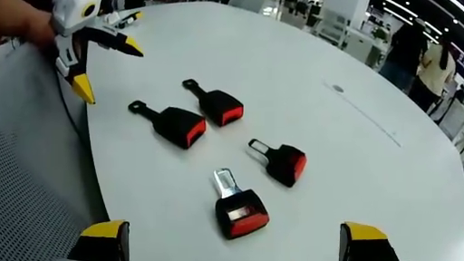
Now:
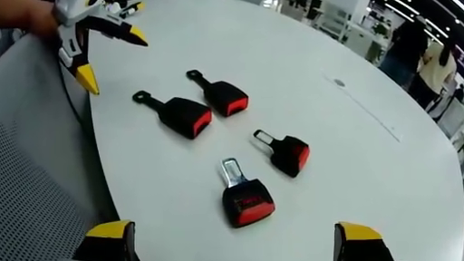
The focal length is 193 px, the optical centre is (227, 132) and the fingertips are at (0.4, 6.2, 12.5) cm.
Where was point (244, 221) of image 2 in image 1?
[237, 233]
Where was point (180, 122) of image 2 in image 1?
[174, 132]
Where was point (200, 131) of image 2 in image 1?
[194, 141]
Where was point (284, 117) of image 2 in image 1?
[281, 124]
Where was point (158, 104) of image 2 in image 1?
[153, 114]
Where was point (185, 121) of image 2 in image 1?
[179, 131]
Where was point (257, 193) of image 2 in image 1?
[251, 204]
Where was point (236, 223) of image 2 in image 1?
[230, 235]
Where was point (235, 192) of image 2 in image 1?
[228, 203]
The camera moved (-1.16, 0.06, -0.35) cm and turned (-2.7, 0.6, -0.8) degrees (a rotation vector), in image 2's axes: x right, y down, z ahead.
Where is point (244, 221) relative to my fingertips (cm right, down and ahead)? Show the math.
Same point in image 1: (237, 233)
Lens distortion: significant, but it mostly cancels in the depth
Corrected for the turn = (237, 233) rotated by (2.7, -0.6, 0.8) degrees = (233, 222)
Parallax in x = 233 - 244 = -11 px
Pixels from centre = 233 - 227 = 6 px
Depth = (focal length * move right - pixels from centre * move ahead) / parallax = (193 * (-1.16) - 6 * (-0.35)) / (-11) = (-223.88 - (-2.1)) / (-11) = -221.78 / (-11) = 20.2 cm
Right of the camera ≈ 1.9 cm
Down from the camera ≈ 10.1 cm
From the fingertips = (right, down, depth) - fingertips = (1.9, 10.1, 20.2) - (0.4, 6.2, 12.5) = (1.5, 3.9, 7.7) cm
Would closing now pinch that exact spot? no
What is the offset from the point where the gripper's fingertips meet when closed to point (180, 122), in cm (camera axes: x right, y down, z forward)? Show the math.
Same point in image 1: (174, 132)
Lens distortion: small
Corrected for the turn = (174, 132) rotated by (2.7, -0.6, 0.8) degrees = (172, 122)
Parallax in x = 172 - 180 = -8 px, too small to triangulate
Depth ≈ 27.5 cm
Right of the camera = (x - centre x) * depth / focal length = (180 - 227) * 27.5 / 193 = -6.7 cm
Down from the camera = (y - centre y) * depth / focal length = (122 - 132) * 27.5 / 193 = -1.4 cm
From the fingertips = (right, down, depth) - fingertips = (-6.7, -1.4, 27.5) - (0.4, 6.2, 12.5) = (-7.1, -7.6, 15.0) cm
Would closing now pinch that exact spot? no
